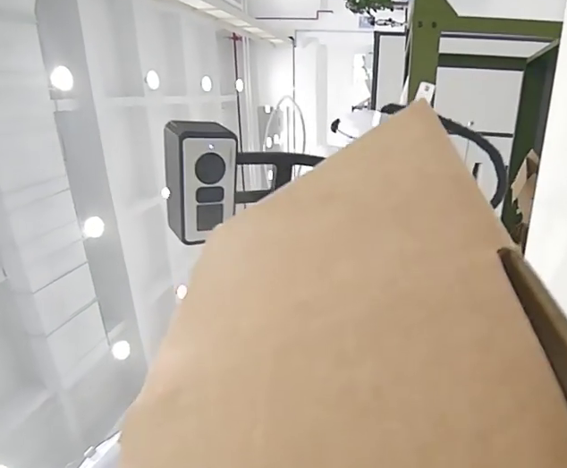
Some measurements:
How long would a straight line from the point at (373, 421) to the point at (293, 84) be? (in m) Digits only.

6.353

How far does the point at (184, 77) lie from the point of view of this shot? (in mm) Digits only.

5820

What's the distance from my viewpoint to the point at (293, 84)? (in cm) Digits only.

608.1

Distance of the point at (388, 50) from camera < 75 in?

Yes

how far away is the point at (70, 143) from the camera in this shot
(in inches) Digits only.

188.0

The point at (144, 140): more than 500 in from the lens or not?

No

